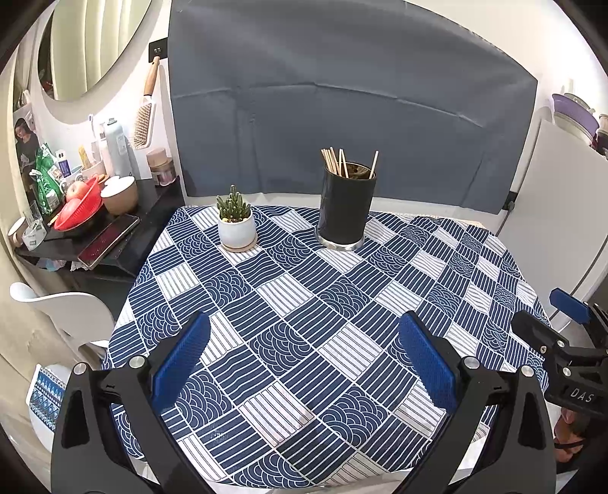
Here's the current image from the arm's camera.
Depth-wise, of the black holder cup seen at x=345, y=198 and the blue-and-white checked cloth seen at x=304, y=390, the nearer is the blue-and-white checked cloth.
The physical length of the small potted cactus seen at x=235, y=222 comes to roughly 131 millimeters.
Measured point to point, the small potted cactus seen at x=235, y=222 and the blue-and-white checked cloth seen at x=304, y=390 are 325 millimeters apart.
